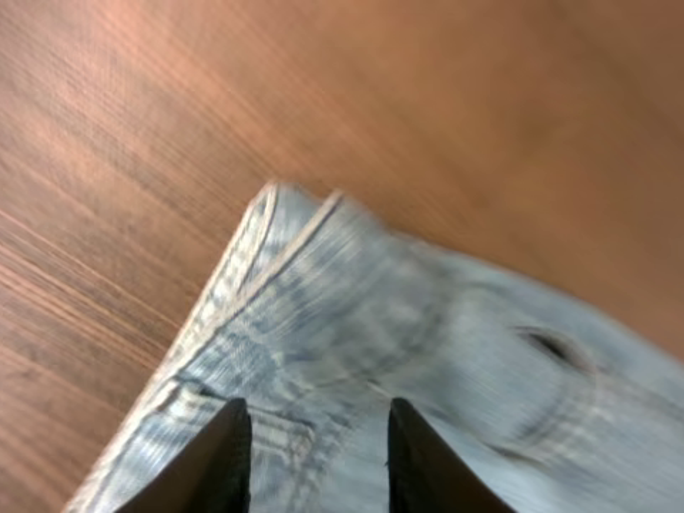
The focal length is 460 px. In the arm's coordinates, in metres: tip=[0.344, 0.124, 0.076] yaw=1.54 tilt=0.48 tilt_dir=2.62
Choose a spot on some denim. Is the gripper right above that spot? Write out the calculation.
Denim: pixel (348, 318)
Going straight down, the gripper lands at: (267, 334)
Gap right in the image ~ 0.033 m
Gap up in the image ~ 0.006 m
Image right, in the arm's axes = (cos(yaw), sin(yaw)) = (cos(1.54), sin(1.54)) = (0.031, 1.000)
Image up, in the arm's axes = (-sin(yaw), cos(yaw)) = (-1.000, 0.031)
Move = gap right * image right + gap up * image up = 0.033 * (0.031, 1.000) + 0.006 * (-1.000, 0.031) = (-0.005, 0.033) m
Goal = tip + move = (0.344, 0.124) + (-0.005, 0.033) = (0.339, 0.157) m
Length of the move = sqrt((-0.005)**2 + 0.033**2) = 0.033 m
Lined up (within 0.02 m)? 0.033 >= 0.02, so no
